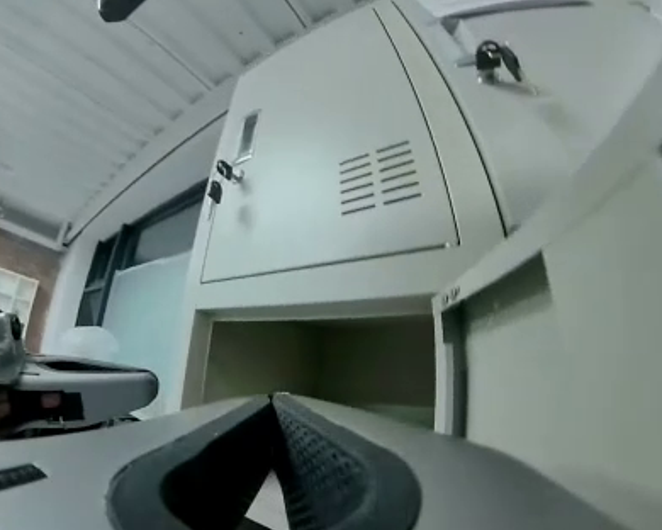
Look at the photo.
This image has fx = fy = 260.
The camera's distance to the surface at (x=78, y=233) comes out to 99.9 inches.
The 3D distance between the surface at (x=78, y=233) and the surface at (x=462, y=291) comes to 171.2 inches.
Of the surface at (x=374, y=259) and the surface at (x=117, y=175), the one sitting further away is the surface at (x=117, y=175).
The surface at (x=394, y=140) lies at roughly 8.6 inches from the camera.
